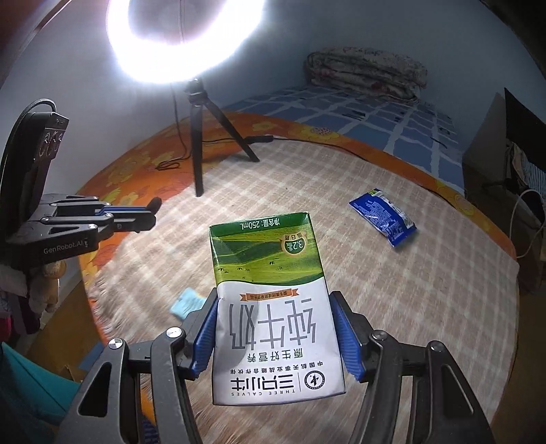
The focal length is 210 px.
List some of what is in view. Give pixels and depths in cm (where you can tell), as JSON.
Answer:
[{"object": "bright ring light", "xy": [184, 37]}, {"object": "checked blanket", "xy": [410, 290], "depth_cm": 21.9}, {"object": "folded quilt", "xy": [368, 68], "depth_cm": 81.2}]

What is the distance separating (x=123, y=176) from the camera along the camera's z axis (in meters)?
0.472

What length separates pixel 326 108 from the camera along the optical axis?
716 mm

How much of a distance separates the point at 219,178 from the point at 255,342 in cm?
33.9

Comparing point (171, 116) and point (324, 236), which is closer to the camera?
point (324, 236)

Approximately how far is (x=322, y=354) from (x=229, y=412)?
153 millimetres

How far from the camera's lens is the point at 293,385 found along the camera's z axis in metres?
0.078

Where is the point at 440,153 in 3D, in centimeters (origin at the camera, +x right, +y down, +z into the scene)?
(54.7, -27.9, 49.2)

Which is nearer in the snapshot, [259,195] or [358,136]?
[259,195]

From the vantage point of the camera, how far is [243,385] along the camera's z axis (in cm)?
7.8

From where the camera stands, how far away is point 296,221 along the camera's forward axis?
125 millimetres

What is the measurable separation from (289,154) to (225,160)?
135 millimetres

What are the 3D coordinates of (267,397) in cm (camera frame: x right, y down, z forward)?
(-0.3, 7.2, 7.4)

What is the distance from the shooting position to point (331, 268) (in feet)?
0.811

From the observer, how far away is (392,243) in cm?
25.5

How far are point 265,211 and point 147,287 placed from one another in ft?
0.667

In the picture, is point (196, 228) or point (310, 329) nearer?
point (310, 329)

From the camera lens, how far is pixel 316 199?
322mm
